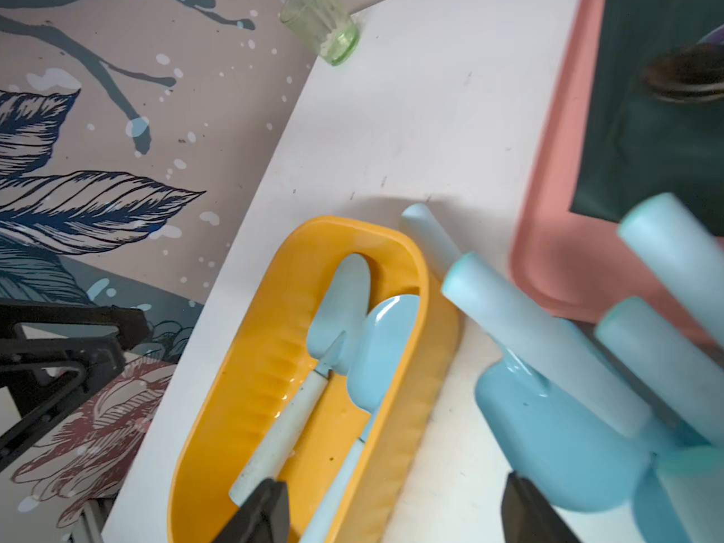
Give me the side offset to the pink tray at [569, 261], measured from the fingertips.
right by 107 mm
Do we move right or left to line up with the yellow box at [267, 363]?
left
400 mm forward along the gripper axis — would that still leave it short of the yellow box at [267, 363]?
no
Along the approach axis only, how far from the fingertips to the pink tray at [569, 261]?
148 mm
